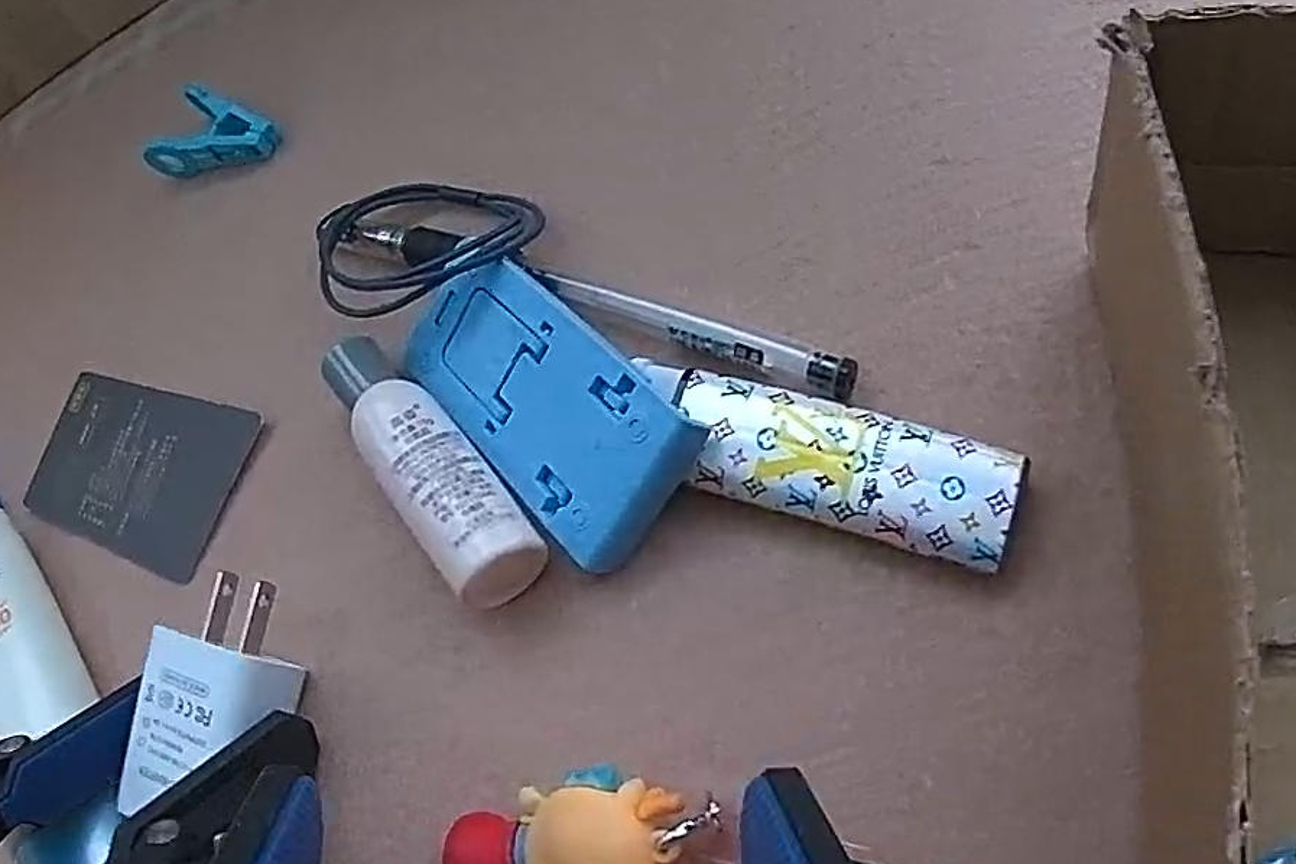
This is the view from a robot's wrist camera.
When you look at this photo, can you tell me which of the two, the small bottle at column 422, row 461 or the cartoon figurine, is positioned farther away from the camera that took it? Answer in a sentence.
The small bottle is the more distant one.
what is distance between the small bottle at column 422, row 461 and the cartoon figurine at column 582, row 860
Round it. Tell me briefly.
3 inches or so.
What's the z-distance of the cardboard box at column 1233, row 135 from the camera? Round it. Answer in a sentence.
It's about 4 inches away.
